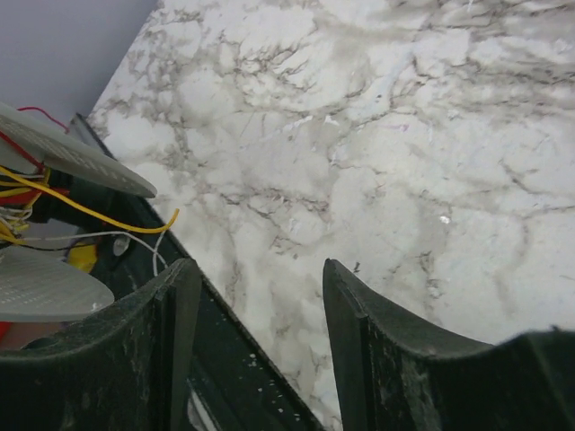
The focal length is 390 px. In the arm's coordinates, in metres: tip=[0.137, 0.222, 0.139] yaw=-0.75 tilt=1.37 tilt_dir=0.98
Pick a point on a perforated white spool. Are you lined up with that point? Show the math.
Perforated white spool: pixel (34, 289)
Spot straight below the gripper: (393, 318)
Error right in the picture ≈ -0.100 m
Error up in the picture ≈ 0.000 m
Picture right, in the arm's axes = (cos(yaw), sin(yaw)) = (cos(-0.75), sin(-0.75)) = (0.732, -0.682)
Picture up, in the arm's axes = (-sin(yaw), cos(yaw)) = (0.682, 0.732)
Move = error right × picture right + error up × picture up = -0.100 × (0.732, -0.682) + 0.000 × (0.682, 0.732) = (-0.073, 0.068) m
New position = tip + move = (0.137, 0.222) + (-0.073, 0.068) = (0.064, 0.290) m
Length of the move = √((-0.073)² + 0.068²) = 0.100 m
Lined up (within 0.02 m)? 0.100 ≥ 0.02, so no
